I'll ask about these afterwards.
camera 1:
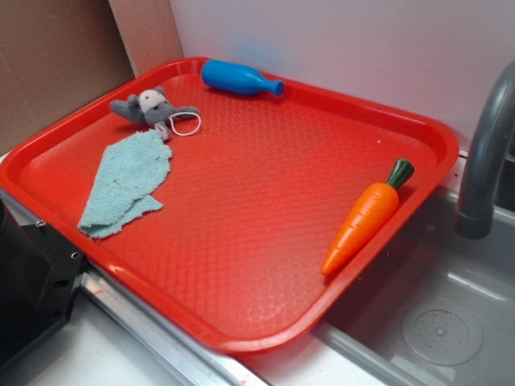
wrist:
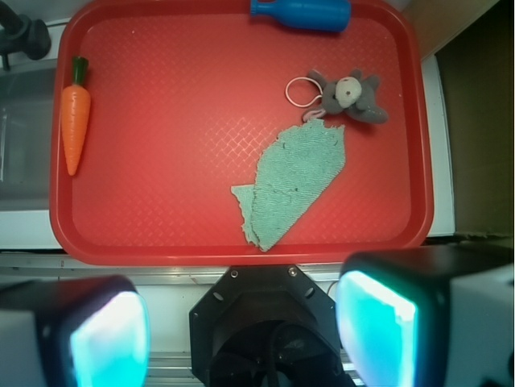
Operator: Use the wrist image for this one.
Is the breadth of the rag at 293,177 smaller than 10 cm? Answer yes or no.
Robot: Yes.
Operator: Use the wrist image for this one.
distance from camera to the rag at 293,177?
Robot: Maybe 29.1 cm.
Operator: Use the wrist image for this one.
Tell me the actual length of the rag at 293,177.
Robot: Somewhere around 14.8 cm.
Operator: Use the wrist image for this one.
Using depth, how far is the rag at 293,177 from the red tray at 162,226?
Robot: Roughly 15.4 cm in a straight line.
